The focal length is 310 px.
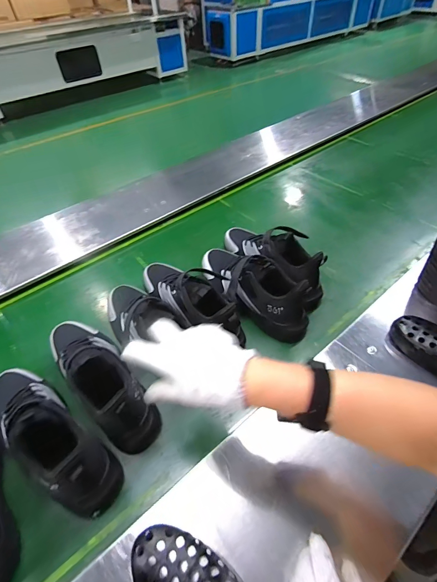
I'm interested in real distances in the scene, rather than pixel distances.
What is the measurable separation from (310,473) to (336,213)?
0.705m

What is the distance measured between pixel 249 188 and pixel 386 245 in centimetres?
45.0

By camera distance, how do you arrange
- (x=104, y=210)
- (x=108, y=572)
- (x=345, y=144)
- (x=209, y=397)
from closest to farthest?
(x=209, y=397) → (x=108, y=572) → (x=104, y=210) → (x=345, y=144)

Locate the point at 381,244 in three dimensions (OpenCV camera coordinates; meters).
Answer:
(0.453, -0.130, 0.857)

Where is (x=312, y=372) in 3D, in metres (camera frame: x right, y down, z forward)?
(0.100, 0.087, 0.327)

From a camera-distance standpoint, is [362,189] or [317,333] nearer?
[317,333]

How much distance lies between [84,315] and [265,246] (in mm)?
529

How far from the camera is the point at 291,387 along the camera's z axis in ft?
1.060

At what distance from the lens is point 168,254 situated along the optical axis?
81.9cm

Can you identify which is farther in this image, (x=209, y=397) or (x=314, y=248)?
(x=314, y=248)

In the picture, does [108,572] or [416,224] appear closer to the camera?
[108,572]

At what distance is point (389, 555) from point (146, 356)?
0.504 meters

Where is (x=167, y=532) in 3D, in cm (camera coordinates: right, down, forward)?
(-6.3, 29.7, 38.0)

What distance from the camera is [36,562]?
1.364ft

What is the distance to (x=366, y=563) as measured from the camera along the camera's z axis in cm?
49.5

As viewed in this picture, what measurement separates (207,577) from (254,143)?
51.59 inches

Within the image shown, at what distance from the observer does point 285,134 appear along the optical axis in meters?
1.300

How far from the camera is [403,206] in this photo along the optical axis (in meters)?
1.042

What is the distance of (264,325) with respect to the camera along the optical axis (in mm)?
621

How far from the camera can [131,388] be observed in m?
0.474

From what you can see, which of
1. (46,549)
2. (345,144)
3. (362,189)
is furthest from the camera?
(345,144)

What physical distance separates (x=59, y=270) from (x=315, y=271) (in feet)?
2.075

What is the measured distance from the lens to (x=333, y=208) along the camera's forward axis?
94.8 centimetres
